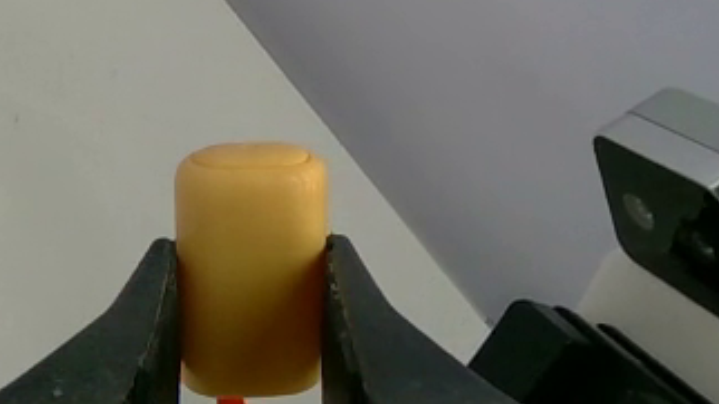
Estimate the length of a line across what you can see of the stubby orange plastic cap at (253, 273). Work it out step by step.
True size ~ 3.9 cm
Edge pixels: (248, 143), (259, 395)
Size in pixels = sqrt((259 - 248)**2 + (395 - 143)**2) = 252 px
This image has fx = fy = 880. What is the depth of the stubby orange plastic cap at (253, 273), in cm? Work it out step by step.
Depth = focal length * true size / size in pixels = 880 * 3.9 / 252 = 13.6 cm
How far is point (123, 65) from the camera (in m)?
0.688
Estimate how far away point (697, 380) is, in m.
0.195
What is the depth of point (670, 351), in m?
0.202
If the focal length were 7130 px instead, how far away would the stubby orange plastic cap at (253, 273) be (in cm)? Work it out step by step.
Depth = focal length * true size / size in pixels = 7130 * 3.9 / 252 = 110.3 cm
